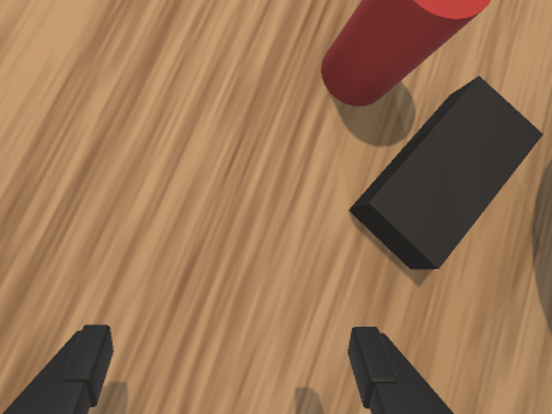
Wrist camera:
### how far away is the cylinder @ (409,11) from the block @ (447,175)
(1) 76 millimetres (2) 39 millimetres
(1) 76 millimetres

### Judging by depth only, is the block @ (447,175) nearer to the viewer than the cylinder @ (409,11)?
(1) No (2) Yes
(1) No

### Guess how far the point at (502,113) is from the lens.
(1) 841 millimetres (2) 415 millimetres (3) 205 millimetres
(3) 205 millimetres

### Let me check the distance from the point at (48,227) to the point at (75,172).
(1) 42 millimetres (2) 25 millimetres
(2) 25 millimetres

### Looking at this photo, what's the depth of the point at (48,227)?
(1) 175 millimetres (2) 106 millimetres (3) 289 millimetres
(1) 175 millimetres

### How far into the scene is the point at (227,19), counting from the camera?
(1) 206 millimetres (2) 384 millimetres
(1) 206 millimetres

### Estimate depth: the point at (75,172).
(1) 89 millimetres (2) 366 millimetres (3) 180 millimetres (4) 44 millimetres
(3) 180 millimetres

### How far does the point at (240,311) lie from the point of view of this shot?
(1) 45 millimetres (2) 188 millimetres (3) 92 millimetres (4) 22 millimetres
(2) 188 millimetres

